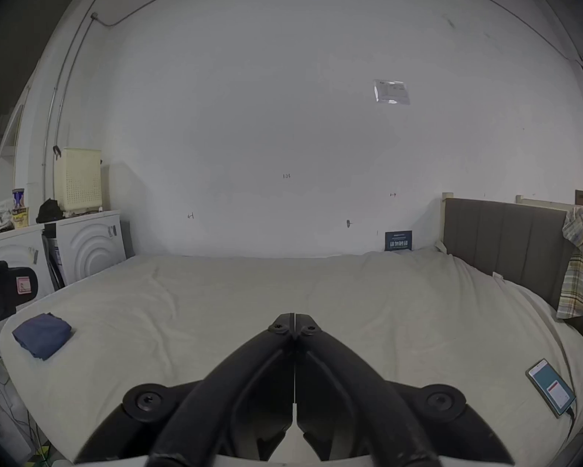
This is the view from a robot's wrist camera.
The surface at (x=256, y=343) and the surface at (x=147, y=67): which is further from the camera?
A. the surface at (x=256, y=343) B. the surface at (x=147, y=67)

B. the surface at (x=147, y=67)

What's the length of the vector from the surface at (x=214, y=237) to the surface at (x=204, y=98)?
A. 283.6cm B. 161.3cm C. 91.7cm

C. 91.7cm

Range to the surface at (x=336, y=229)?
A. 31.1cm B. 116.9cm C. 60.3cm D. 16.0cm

B. 116.9cm

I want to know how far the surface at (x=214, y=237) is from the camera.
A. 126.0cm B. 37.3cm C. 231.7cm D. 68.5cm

A. 126.0cm

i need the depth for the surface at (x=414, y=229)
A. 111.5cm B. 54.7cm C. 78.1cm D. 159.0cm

A. 111.5cm

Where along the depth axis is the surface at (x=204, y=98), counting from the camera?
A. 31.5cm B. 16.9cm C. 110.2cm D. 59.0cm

C. 110.2cm

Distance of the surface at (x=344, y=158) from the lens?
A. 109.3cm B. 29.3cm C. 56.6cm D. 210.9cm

A. 109.3cm

